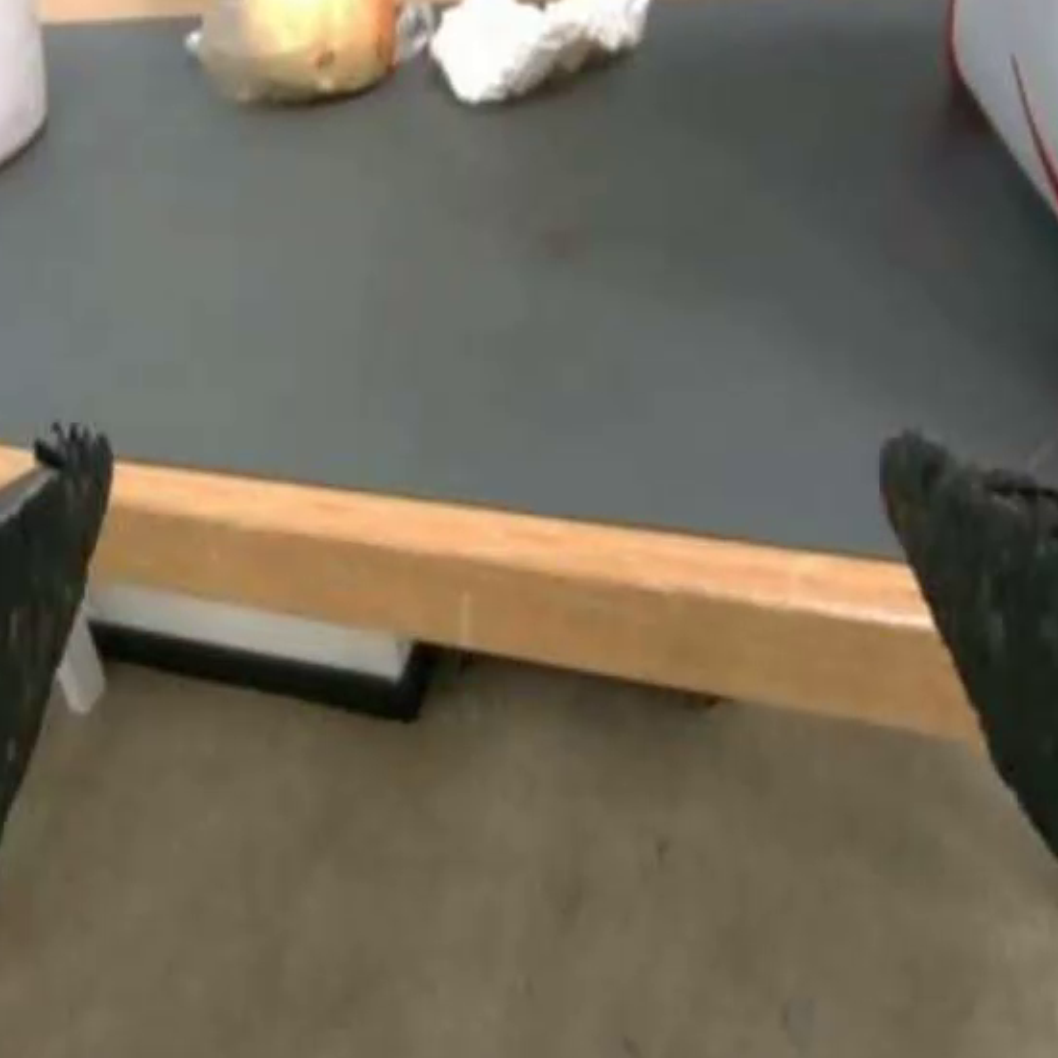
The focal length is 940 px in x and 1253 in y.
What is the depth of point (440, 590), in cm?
22.8
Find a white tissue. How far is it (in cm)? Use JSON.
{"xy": [498, 43], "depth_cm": 41.0}
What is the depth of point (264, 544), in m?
0.240
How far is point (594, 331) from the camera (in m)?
0.279
